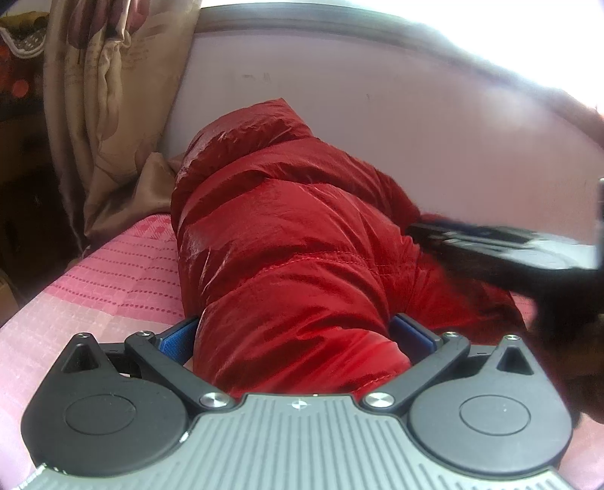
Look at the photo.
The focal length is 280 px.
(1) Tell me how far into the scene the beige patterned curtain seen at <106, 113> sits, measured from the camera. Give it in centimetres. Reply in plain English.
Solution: Maybe 44.4 cm.
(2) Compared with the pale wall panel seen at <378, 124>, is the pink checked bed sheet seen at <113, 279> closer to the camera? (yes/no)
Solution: Yes.
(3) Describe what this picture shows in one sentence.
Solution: A gripper with grey and black jaws is at a shiny red puffy item on a pink and white cloth, with a beige curtain and a pale wall behind and a blurry dark object on the right.
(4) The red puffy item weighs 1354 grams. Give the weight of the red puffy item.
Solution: 1354 grams
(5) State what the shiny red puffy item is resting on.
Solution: It is resting on a pink and white cloth.
